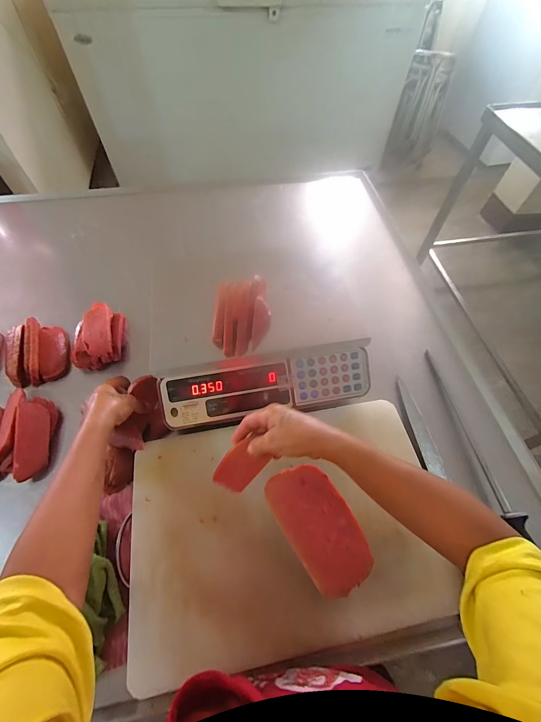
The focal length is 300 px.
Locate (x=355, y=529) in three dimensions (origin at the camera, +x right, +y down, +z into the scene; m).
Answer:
(0.108, 0.213, 0.386)

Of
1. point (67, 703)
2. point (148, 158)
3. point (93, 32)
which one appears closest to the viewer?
point (67, 703)

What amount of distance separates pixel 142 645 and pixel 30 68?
249.7 centimetres

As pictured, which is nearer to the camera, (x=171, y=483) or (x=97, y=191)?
(x=171, y=483)

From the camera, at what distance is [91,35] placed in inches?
63.55

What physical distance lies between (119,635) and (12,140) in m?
1.902

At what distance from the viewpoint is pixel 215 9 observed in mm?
1595

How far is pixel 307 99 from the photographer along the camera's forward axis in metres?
1.915

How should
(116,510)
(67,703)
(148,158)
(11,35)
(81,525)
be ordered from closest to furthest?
(67,703) → (81,525) → (116,510) → (11,35) → (148,158)

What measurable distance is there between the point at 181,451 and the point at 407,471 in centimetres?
33.2

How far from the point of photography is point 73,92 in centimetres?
191.1

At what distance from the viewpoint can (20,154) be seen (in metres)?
1.397

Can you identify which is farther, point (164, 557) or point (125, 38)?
point (125, 38)

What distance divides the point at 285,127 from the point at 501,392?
6.833 ft

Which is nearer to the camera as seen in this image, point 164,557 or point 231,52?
point 164,557

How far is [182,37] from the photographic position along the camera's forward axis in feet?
5.580

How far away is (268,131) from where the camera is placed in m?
2.061

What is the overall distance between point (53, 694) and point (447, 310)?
76.90 inches

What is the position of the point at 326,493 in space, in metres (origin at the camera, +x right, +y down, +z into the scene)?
(0.075, 0.177, 0.407)

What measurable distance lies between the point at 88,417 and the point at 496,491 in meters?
0.612

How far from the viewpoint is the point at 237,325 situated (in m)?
0.463

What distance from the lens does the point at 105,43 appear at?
1.658 meters

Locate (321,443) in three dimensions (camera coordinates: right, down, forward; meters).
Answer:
(0.056, 0.089, 0.332)
